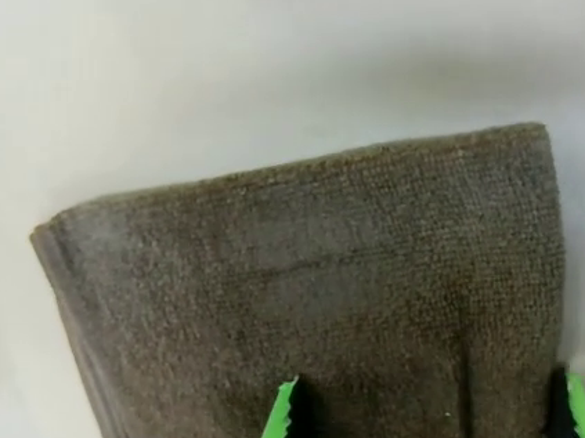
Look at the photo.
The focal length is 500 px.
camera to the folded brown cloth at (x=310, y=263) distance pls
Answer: 0.138 metres
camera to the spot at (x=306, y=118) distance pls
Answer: 0.140 metres
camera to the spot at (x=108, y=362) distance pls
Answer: 0.161 metres
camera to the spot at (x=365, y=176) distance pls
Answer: 0.131 metres
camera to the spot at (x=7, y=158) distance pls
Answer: 0.170 metres
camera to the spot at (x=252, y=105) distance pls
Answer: 0.143 metres
